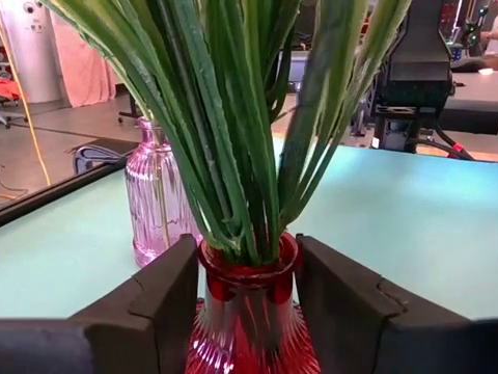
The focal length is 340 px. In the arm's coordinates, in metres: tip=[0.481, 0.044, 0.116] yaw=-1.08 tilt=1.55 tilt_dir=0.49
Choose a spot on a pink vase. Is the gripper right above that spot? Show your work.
Pink vase: at (157, 187)
Going straight down, the gripper lands: below the image
Error right in the image ~ -0.055 m
Error up in the image ~ 0.144 m
Image right, in the arm's axes = (cos(yaw), sin(yaw)) = (cos(-1.08), sin(-1.08)) = (0.471, -0.882)
Image up, in the arm's axes = (-sin(yaw), cos(yaw)) = (0.882, 0.471)
Move = error right * image right + error up * image up = -0.055 * (0.471, -0.882) + 0.144 * (0.882, 0.471) = (0.101, 0.116) m
New position = tip + move = (0.481, 0.044) + (0.101, 0.116) = (0.582, 0.160) m
Distance to move = sqrt(0.101**2 + 0.116**2) = 0.154 m
Lined up (within 0.02 m)? 0.154 >= 0.02, so no
